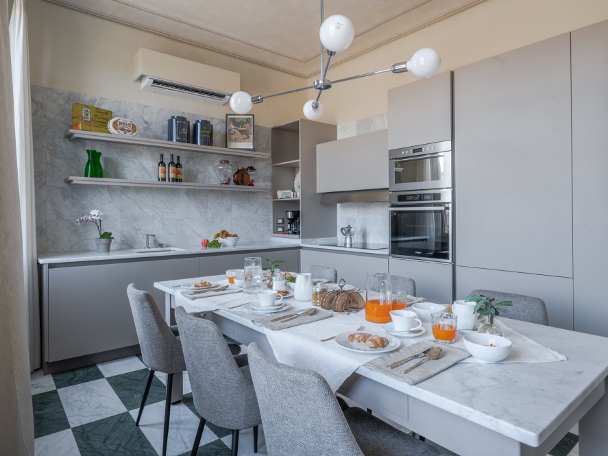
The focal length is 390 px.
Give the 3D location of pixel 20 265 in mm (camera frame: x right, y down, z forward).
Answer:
(-761, 99, 1039)

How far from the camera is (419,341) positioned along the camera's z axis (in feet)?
4.47

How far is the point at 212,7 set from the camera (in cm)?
351

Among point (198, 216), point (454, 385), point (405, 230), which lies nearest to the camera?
point (454, 385)

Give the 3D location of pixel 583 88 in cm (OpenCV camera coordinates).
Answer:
(168, -84, 233)

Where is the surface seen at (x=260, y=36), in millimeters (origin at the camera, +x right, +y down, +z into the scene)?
(-456, -2026, 4086)

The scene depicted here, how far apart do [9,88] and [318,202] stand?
3.70 m

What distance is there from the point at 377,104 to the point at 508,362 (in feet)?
12.0

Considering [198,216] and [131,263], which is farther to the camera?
[198,216]

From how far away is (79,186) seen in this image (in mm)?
3545

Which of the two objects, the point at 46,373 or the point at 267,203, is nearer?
the point at 46,373

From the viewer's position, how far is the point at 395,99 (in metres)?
3.36

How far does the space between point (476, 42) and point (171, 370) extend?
359cm

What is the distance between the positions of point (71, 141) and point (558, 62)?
385 cm

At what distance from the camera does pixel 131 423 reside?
223 cm

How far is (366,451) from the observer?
121 centimetres

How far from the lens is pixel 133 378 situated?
286 centimetres

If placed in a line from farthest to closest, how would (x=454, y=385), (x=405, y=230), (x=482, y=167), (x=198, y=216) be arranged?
(x=198, y=216)
(x=405, y=230)
(x=482, y=167)
(x=454, y=385)

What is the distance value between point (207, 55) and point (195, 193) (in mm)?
1568

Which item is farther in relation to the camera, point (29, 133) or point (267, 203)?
point (267, 203)

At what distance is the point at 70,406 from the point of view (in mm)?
2433

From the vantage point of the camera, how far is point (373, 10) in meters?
3.57

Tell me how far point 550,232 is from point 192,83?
346 cm
